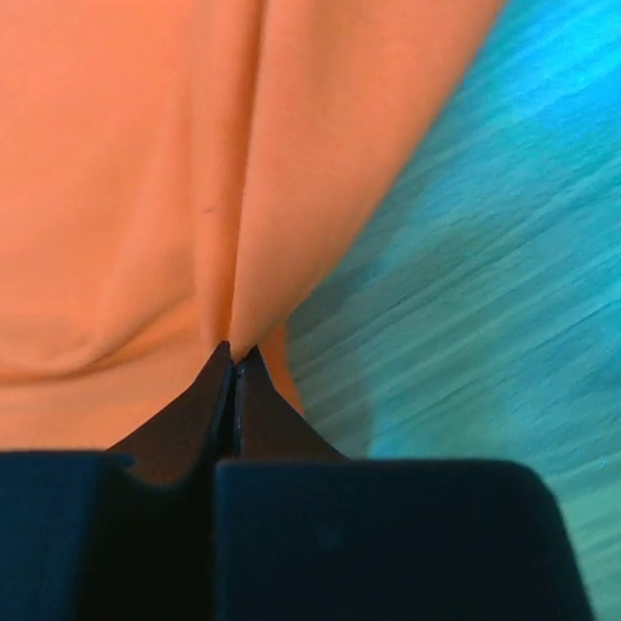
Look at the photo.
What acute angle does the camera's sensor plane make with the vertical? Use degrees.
71°
